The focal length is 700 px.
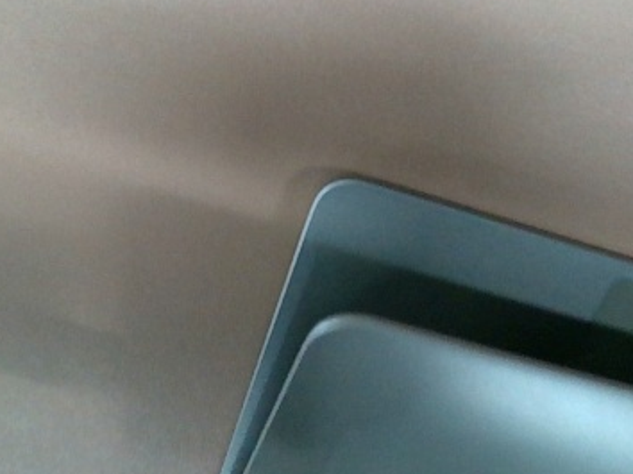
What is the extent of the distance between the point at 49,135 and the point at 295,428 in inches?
3.94

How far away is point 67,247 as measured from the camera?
0.615 ft

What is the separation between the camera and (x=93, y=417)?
21.2 centimetres

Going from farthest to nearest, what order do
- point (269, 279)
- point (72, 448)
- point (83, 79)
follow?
point (72, 448)
point (269, 279)
point (83, 79)

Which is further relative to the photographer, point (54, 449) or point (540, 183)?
point (54, 449)

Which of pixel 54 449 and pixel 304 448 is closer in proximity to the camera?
pixel 304 448

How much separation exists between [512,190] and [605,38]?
43mm

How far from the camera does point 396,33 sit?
6.58 inches

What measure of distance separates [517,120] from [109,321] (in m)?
0.124

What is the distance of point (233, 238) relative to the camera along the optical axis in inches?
7.40

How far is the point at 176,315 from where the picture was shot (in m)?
0.198

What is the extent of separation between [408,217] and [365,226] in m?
0.011

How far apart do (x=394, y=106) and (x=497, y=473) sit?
0.104m

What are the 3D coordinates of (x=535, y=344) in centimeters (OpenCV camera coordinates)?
(6.4, 3.1, 20.2)

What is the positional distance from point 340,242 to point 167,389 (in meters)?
0.072

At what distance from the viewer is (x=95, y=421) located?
213 millimetres

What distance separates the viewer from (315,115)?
0.574 ft

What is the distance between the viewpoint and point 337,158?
0.180 metres

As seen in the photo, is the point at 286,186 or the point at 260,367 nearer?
the point at 286,186

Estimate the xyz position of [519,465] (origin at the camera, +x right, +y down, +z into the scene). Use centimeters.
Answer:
(5.6, 6.3, 19.0)

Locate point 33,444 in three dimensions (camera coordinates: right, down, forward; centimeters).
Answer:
(-9.1, 6.6, 21.6)

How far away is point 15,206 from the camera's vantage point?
7.17 inches

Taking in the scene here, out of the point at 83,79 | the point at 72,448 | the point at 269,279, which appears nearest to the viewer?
the point at 83,79
